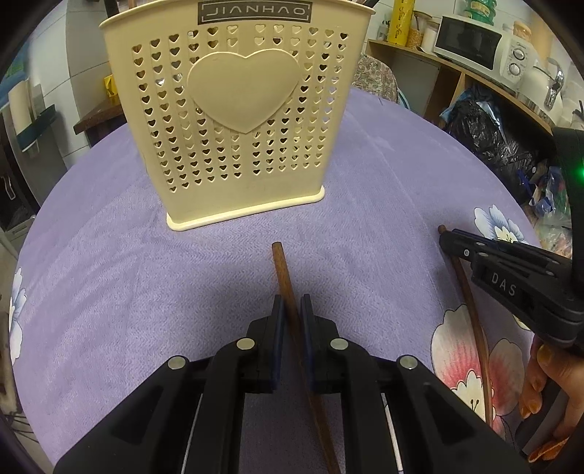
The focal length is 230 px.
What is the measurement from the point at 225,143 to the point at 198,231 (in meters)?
0.071

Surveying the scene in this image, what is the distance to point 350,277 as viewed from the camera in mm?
146

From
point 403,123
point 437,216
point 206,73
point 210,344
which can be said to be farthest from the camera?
point 403,123

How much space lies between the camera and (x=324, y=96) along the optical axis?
110 mm

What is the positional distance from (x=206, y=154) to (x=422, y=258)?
0.577 ft

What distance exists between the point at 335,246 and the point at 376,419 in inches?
4.96

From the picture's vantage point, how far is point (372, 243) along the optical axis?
16.5cm

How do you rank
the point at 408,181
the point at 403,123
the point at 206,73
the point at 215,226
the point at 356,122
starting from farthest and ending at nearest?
the point at 403,123 > the point at 356,122 > the point at 408,181 > the point at 215,226 > the point at 206,73

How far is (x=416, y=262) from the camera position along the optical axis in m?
0.158

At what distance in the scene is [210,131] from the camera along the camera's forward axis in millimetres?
106

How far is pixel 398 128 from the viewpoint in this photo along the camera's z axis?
0.312 meters

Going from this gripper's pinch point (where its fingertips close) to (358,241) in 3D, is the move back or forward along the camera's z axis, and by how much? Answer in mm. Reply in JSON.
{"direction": "forward", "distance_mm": 34}

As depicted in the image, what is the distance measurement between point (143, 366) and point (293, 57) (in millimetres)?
189

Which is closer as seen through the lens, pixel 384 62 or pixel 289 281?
pixel 289 281

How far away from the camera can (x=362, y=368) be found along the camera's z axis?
0.213 ft

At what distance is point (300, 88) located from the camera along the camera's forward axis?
0.342 feet

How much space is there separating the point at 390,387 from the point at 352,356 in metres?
0.020

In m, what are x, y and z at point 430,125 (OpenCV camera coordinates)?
(0.297, -0.256, 0.364)

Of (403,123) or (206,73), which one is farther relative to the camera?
(403,123)

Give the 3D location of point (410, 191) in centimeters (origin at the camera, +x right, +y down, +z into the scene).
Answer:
(12.6, -5.6, 21.1)

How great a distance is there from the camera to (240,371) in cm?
6.8

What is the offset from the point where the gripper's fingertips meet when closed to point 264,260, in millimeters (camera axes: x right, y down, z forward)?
(-18, -24, 18)

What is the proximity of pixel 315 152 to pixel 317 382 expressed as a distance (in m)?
0.138

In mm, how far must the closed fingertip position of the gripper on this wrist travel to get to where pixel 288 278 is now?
17

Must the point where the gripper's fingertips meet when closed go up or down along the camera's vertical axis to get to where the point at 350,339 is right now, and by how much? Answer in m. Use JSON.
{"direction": "down", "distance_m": 0.021}

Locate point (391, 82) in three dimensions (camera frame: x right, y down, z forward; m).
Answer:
(0.370, -0.606, 0.617)
